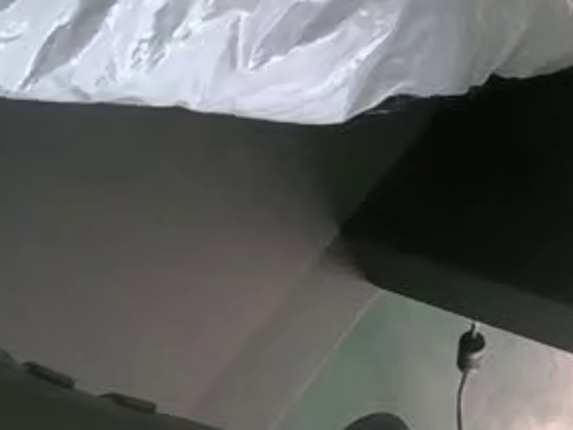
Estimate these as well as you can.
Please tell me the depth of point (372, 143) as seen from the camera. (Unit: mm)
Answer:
About 391 millimetres
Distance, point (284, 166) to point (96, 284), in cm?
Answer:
About 8.8 centimetres
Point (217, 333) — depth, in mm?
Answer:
About 354 millimetres
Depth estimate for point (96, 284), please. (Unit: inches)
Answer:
About 12.4 inches
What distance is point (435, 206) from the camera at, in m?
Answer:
About 0.373 metres
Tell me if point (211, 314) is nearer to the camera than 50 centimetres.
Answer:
Yes
